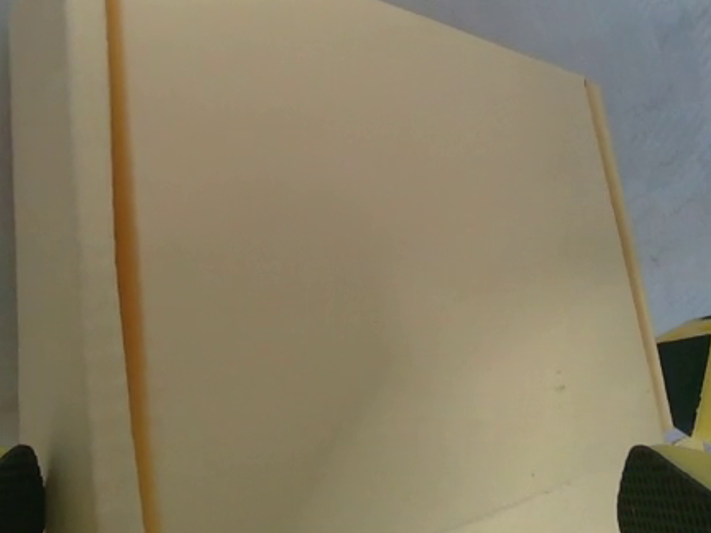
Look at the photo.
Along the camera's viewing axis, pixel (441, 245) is 12.9 cm out.
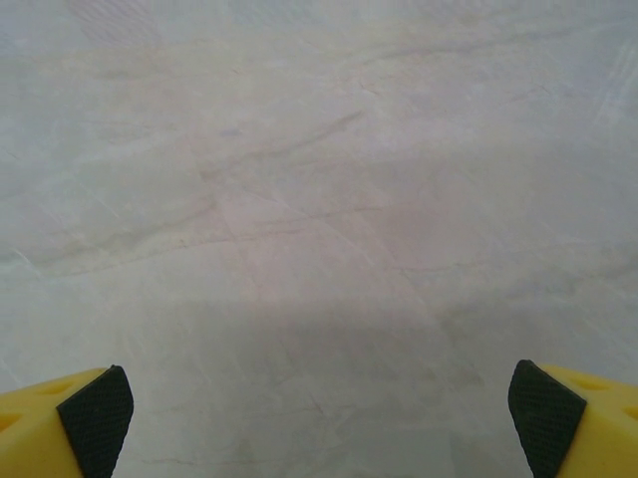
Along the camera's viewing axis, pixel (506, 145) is 19.3 cm out.
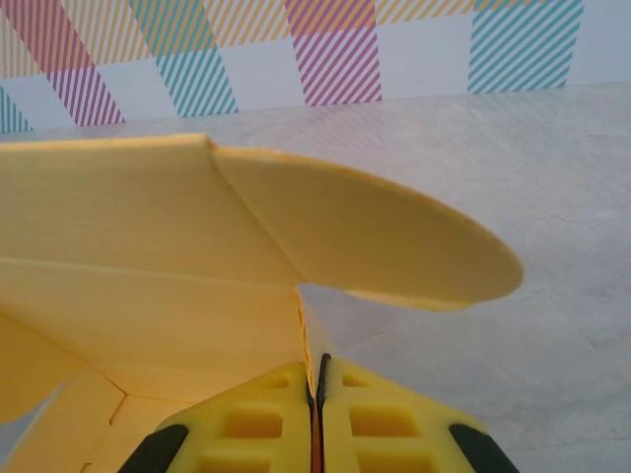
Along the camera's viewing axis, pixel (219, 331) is 11.9 cm out.
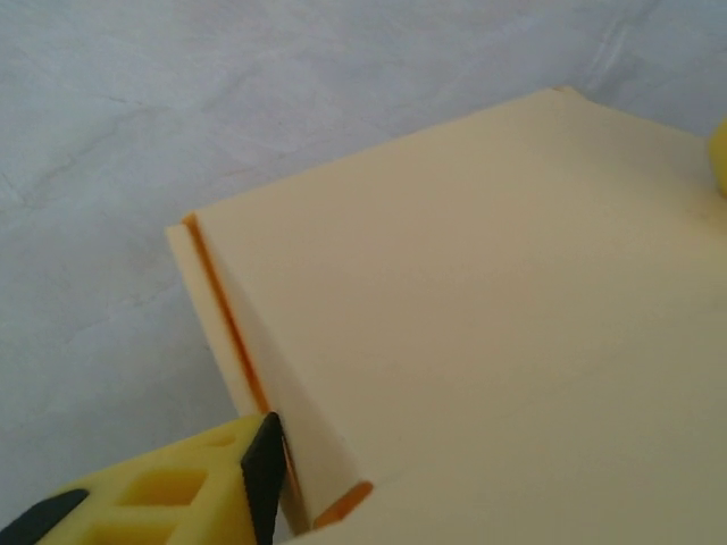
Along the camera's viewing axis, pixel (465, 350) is 9.7 cm out.
